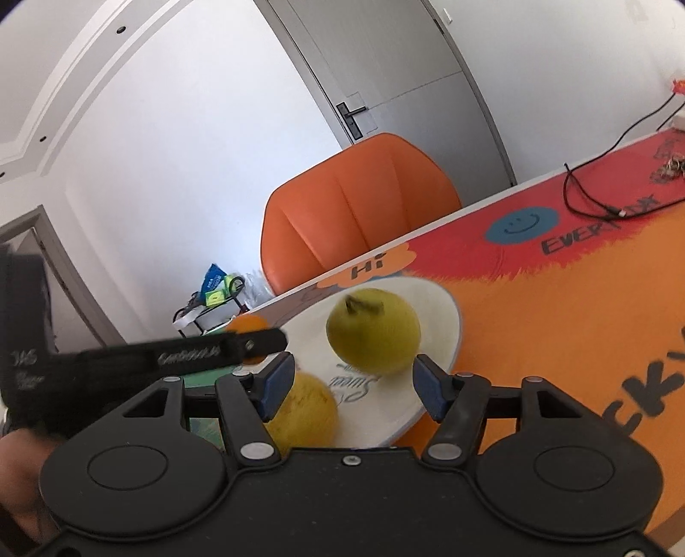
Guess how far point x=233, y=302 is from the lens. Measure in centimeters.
200.7
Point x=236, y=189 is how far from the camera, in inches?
72.9
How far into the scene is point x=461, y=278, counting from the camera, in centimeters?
31.2
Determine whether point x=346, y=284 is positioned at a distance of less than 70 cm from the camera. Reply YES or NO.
YES.
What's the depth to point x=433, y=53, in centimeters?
143.7
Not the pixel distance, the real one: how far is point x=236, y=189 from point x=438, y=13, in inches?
64.4
